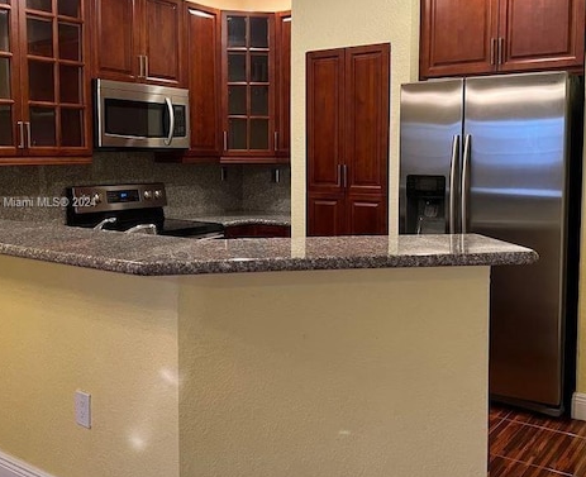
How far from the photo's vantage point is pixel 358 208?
12.6 feet

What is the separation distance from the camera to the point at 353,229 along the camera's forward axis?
3.90 metres

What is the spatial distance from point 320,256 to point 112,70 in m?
2.64

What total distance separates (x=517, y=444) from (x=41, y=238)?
2170 millimetres

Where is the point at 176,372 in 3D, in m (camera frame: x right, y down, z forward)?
(-0.33, 0.38, 1.91)

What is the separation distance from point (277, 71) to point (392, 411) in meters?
3.12

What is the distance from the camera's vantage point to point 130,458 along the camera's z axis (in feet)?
6.82

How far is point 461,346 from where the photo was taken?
6.56 ft

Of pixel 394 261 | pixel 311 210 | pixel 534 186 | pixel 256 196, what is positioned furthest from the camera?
pixel 256 196

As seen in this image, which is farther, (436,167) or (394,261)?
(436,167)

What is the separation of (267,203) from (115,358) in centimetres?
318

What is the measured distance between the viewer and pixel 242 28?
180 inches

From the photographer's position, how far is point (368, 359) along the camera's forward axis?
6.49 feet

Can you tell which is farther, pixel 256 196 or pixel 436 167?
pixel 256 196

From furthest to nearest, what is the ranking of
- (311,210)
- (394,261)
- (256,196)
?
1. (256,196)
2. (311,210)
3. (394,261)

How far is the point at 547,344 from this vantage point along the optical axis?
314 centimetres

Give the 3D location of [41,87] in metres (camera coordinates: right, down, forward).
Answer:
(-1.40, -0.84, 3.66)

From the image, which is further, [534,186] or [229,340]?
[534,186]

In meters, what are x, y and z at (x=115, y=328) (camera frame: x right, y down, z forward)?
(-0.55, 0.28, 2.07)

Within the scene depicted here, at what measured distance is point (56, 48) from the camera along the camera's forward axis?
12.1 feet

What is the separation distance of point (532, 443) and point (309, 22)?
2.69 metres

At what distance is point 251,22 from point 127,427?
3284 millimetres

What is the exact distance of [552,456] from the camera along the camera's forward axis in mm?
2777
